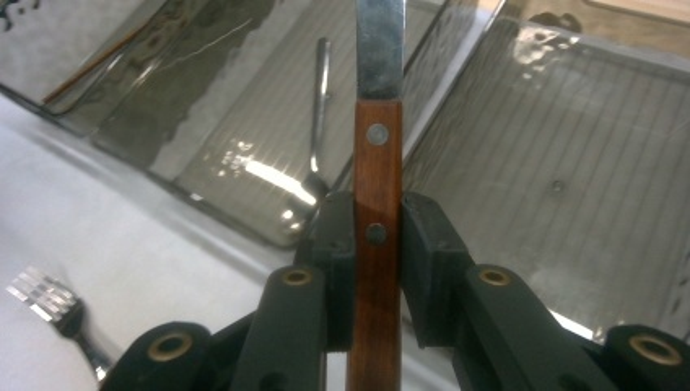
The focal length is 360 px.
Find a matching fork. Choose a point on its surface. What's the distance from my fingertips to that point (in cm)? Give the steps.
Where the fingertips would meet: pixel (372, 216), depth ≈ 11.2 cm
Matching fork: pixel (49, 297), depth ≈ 25.6 cm
Ahead = object depth - fingertip depth = 25.6 - 11.2 = 14.4 cm
Right of the fingertips ≈ -22.4 cm
Down from the fingertips ≈ 6.8 cm
Total distance = sqrt(ahead^2 + right^2 + down^2) = sqrt(14.4^2 + (-22.4)^2 + 6.8^2) = 27.5 cm
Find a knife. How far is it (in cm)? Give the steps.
Position in the image: (375, 354)
Edges: (356, 195), (400, 195)
Apparent span = 400 - 356 = 44 px
Real span ≈ 1.1 cm
Depth = focal length * real span / apparent span = 360 * 1.1 / 44 = 9.0 cm
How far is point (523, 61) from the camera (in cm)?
27.3
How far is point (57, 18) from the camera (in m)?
0.32
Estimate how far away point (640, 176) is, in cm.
22.5
